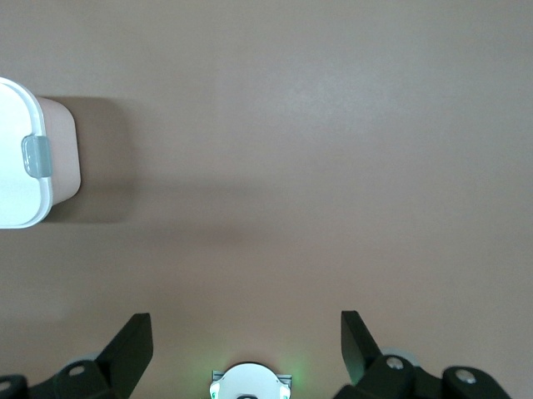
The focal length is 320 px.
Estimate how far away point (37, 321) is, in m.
0.734
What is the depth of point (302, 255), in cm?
68.9
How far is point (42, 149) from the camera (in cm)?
49.3
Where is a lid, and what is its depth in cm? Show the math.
Pixel: (25, 145)
Edge pixels: (26, 89), (26, 226)
Apparent size = 226 - 89 = 137 px
Physical size ≈ 21.9 cm
Distance = focal length · physical size / apparent size = 320 · 21.9 / 137 = 51.2 cm
